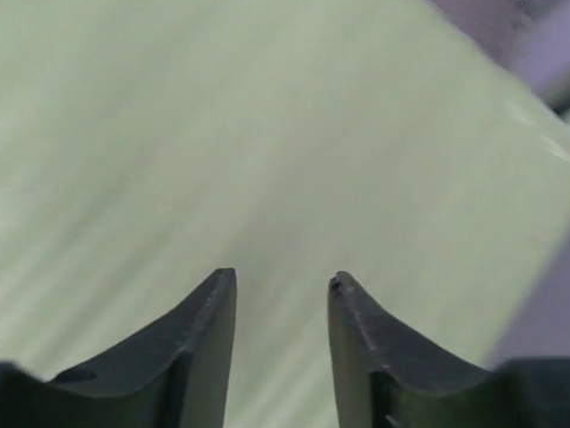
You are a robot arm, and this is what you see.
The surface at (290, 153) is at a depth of 25.8 cm.
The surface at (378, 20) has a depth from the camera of 27.9 cm.
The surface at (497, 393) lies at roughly 3.7 cm from the camera.
